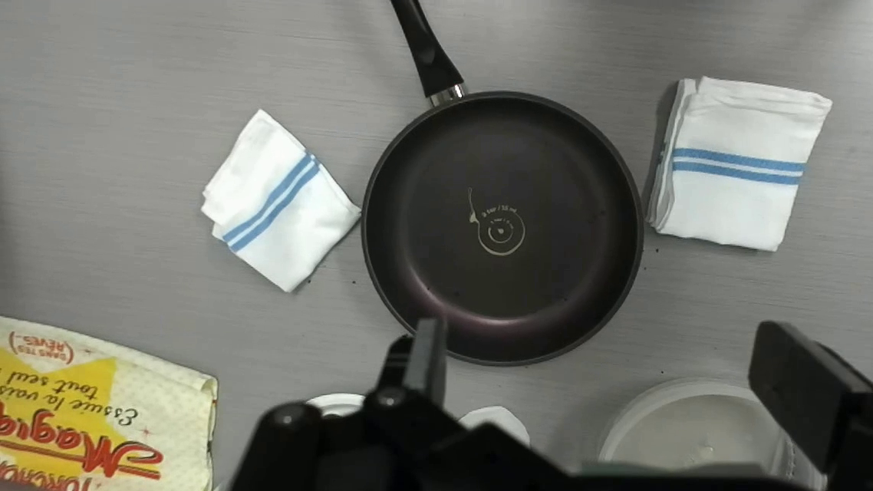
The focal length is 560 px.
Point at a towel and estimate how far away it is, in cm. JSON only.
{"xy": [744, 127], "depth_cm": 59.8}
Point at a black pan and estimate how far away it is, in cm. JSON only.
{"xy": [502, 231], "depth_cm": 66.6}
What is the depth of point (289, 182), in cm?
65.1
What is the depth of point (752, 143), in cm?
60.0
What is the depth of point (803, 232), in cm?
64.5
